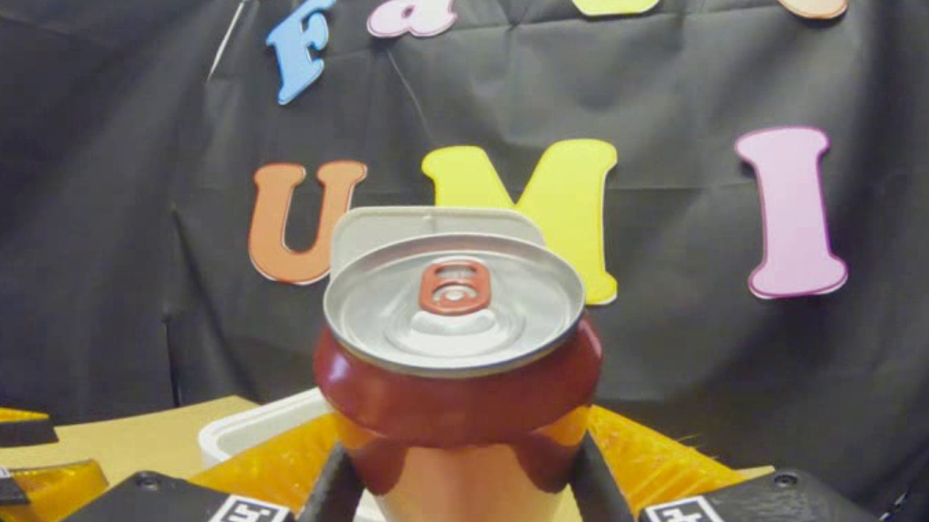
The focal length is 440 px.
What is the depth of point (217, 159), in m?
1.038
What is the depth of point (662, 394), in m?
0.586
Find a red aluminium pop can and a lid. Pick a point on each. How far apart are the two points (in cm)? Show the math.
Red aluminium pop can: pixel (456, 357), depth ≈ 7.7 cm
Lid: pixel (450, 302), depth ≈ 9.1 cm
Difference across the image ≈ 0.9 cm
Depth difference = 9.1 - 7.7 = 1.4 cm
Straight-line distance = √(difference across the image² + depth difference²) = √(0.9² + 1.4²) = 1.7 cm
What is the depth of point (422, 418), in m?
0.075
